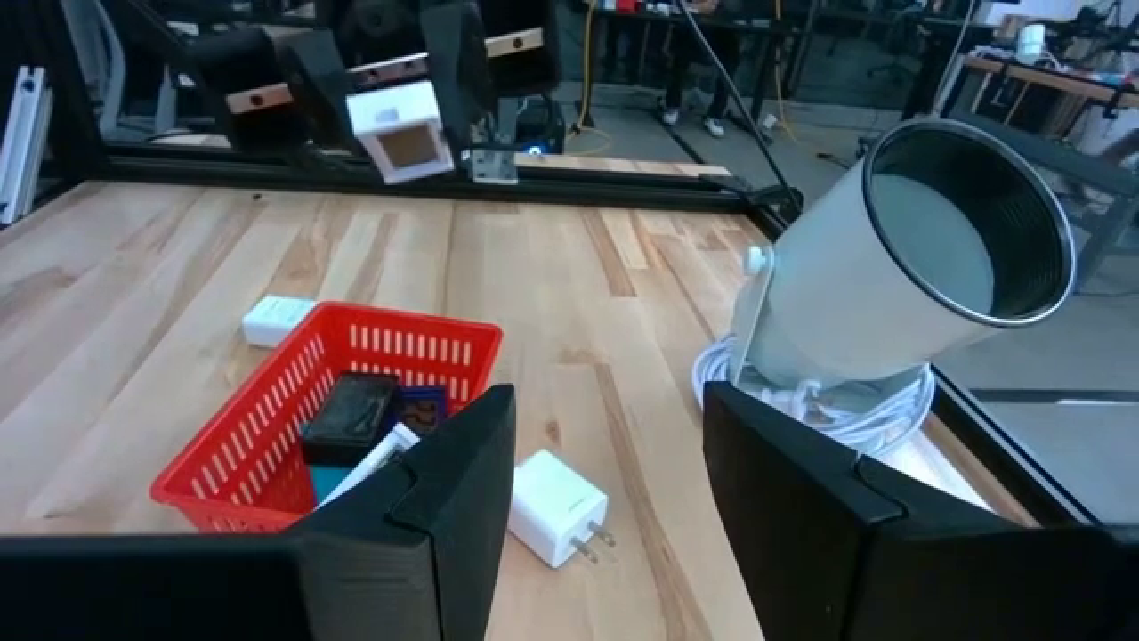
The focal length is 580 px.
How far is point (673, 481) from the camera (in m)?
0.34
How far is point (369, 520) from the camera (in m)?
0.06
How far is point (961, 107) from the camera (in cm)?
336.6
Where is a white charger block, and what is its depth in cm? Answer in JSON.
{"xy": [394, 113], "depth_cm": 23.3}
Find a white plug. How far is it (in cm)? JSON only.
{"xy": [559, 504], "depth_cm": 28.0}
